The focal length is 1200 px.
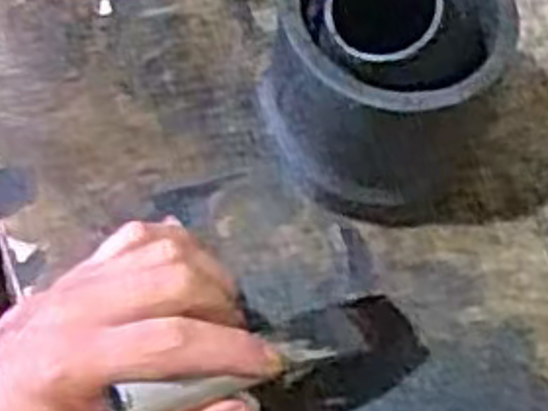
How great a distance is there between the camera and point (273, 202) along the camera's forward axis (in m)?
0.58

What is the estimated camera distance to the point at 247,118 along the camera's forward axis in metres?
0.59

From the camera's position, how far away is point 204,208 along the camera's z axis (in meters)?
0.57

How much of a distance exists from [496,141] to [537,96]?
0.135ft

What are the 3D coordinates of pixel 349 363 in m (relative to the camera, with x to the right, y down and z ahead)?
(0.033, 0.068, 0.524)

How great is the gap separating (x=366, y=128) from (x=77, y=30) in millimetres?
183

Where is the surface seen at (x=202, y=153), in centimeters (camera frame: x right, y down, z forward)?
(-3.5, -2.5, 58.4)

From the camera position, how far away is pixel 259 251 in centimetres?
56.7

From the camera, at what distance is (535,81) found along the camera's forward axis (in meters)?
0.62

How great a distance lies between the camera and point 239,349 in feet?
1.52

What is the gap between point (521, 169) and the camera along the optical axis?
58.9 cm

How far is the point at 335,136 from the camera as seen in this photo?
1.733ft

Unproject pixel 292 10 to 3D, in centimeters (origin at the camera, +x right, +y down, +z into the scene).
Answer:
(0.8, -8.3, 50.4)

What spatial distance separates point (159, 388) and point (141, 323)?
2.5 cm

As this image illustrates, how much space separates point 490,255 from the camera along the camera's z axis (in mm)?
572
